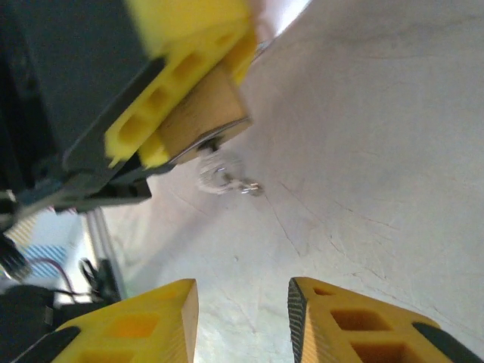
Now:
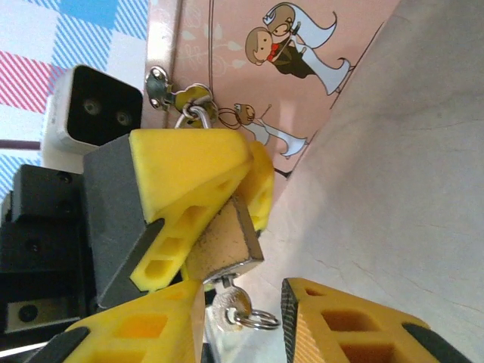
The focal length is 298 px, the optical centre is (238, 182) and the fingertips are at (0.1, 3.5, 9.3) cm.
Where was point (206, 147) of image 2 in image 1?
out of view
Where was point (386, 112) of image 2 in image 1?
[341, 35]
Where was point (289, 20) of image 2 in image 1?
out of view
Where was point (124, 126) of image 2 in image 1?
out of view
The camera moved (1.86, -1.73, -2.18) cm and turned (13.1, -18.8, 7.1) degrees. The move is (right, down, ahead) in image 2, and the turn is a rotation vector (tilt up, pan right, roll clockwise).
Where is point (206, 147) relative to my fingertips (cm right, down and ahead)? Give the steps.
Match in image 1: out of view, so can't triangulate
Estimated depth ≈ 9.7 cm
Right of the camera = (x - centre x) · depth / focal length = (206 - 238) · 9.7 / 298 = -1.0 cm
Down from the camera = (y - centre y) · depth / focal length = (147 - 182) · 9.7 / 298 = -1.1 cm
Offset = (right, down, depth) - fingertips = (-1.0, -1.1, 9.7) - (0.1, 3.5, 9.3) = (-1.1, -4.6, 0.4) cm
Between the fingers? no
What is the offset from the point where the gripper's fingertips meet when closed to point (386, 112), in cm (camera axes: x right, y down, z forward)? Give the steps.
Match in image 1: (341, 35)
Lens distortion: small
Corrected for the turn = (341, 35) rotated by (-13.1, 18.8, -7.1) degrees = (434, 77)
Parallax in x = 434 - 386 = 48 px
Pixels from centre = 434 - 238 = 196 px
Depth = (focal length · move right - pixels from centre · move ahead) / parallax = (298 · 1.86 - 196 · (-2.18)) / 48 = (554.28 - (-427.28)) / 48 = 981.56 / 48 = 20.4 cm
Right of the camera ≈ 10.3 cm
Down from the camera ≈ -4.9 cm
Offset = (right, down, depth) - fingertips = (10.3, -4.9, 20.4) - (0.1, 3.5, 9.3) = (10.2, -8.4, 11.1) cm
Between the fingers? no
